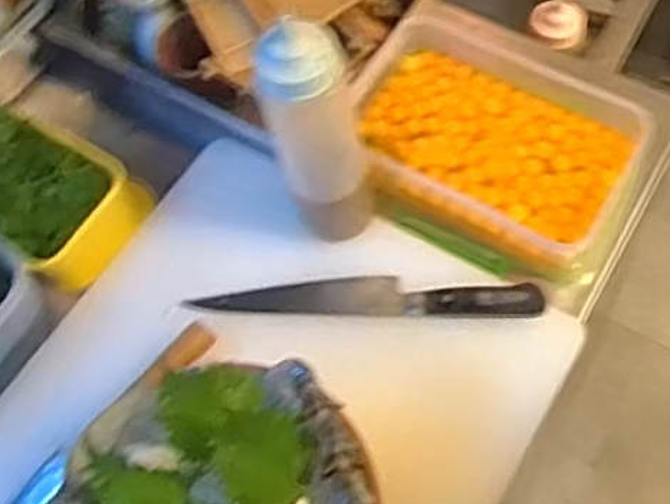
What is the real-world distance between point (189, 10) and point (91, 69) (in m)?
0.223

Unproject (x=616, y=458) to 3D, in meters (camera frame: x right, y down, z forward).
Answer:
(0.548, 0.402, 1.703)

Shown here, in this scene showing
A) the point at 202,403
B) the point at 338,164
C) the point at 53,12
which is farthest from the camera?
the point at 53,12

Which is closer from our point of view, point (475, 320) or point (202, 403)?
point (202, 403)

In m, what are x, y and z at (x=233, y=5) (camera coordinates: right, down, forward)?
(-0.094, -0.229, 0.816)

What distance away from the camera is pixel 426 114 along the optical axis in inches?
33.05

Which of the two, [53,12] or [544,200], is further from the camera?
[53,12]

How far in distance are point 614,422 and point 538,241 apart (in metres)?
1.088

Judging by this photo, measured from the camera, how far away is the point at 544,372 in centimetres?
72.0

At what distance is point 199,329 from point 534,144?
34.5cm

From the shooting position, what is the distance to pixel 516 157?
804 mm

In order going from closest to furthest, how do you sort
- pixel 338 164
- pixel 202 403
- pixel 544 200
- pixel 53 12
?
pixel 202 403, pixel 338 164, pixel 544 200, pixel 53 12

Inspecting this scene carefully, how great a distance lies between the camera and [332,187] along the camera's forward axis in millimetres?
712

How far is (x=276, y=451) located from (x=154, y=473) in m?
0.084

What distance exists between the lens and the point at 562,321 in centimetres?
74.9

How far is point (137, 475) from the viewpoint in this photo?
609 millimetres

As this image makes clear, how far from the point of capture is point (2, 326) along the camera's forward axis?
0.747m

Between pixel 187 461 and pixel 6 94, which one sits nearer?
pixel 187 461

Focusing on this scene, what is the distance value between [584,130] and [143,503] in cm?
49.3

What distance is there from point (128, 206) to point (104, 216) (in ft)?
0.081

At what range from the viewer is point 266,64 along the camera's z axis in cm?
60.6

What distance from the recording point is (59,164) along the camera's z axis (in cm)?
83.0

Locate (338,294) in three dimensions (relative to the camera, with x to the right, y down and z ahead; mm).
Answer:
(4, 37, 794)
